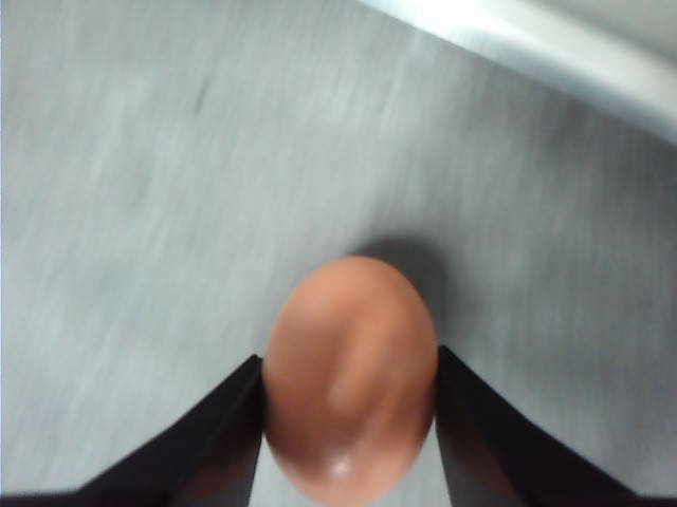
The real-world distance between the surface at (426, 199) and the egg at (349, 370) is approximately 0.06 metres.
Relative to the camera, the surface at (463, 152) sits at a depth of 0.14 metres.
From where the picture was taken, the egg at (349, 370) is about 0.09 metres away.
In this image, the depth of the surface at (475, 75) is roughly 0.14 metres.
The distance between the lens and the surface at (611, 76) is 0.11 metres.
